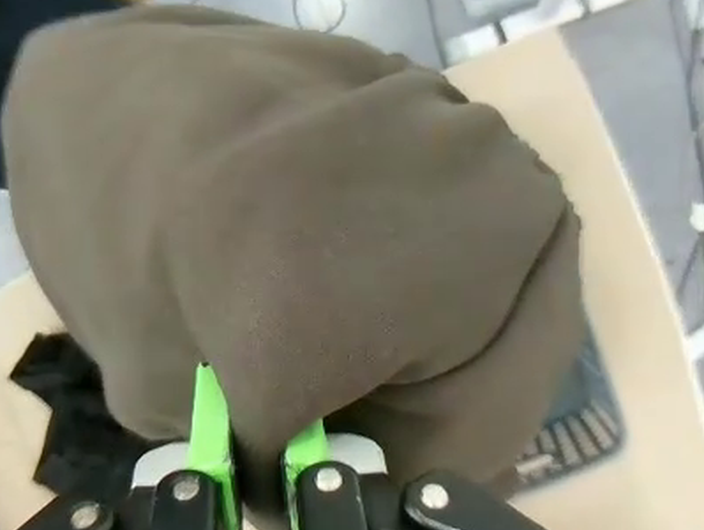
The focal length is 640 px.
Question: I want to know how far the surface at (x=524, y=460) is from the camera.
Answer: ~589 mm.

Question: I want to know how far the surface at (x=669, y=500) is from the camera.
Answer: ~632 mm.

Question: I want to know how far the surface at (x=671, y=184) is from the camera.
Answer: ~1428 mm.

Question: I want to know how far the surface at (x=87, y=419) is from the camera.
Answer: ~638 mm.

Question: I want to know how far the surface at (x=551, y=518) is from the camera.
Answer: ~654 mm.

